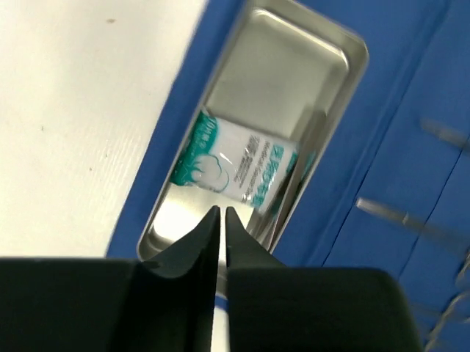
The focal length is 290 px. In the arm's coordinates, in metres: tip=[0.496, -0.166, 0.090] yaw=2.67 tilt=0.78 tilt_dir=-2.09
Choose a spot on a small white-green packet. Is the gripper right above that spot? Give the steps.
Small white-green packet: pixel (240, 163)
Going straight down, the gripper lands at: (222, 195)
Gap right in the image ≈ 0.012 m
Gap up in the image ≈ 0.023 m
Image right, in the arm's axes = (cos(yaw), sin(yaw)) = (cos(2.67), sin(2.67)) = (-0.891, 0.454)
Image up, in the arm's axes = (-sin(yaw), cos(yaw)) = (-0.454, -0.891)
Move = gap right * image right + gap up * image up = 0.012 * (-0.891, 0.454) + 0.023 * (-0.454, -0.891) = (-0.021, -0.015) m
Goal = tip + move = (0.496, -0.166) + (-0.021, -0.015) = (0.475, -0.181) m
Length of the move = sqrt((-0.021)^2 + (-0.015)^2) = 0.026 m
Lined up (within 0.02 m)? 0.026 >= 0.02, so no
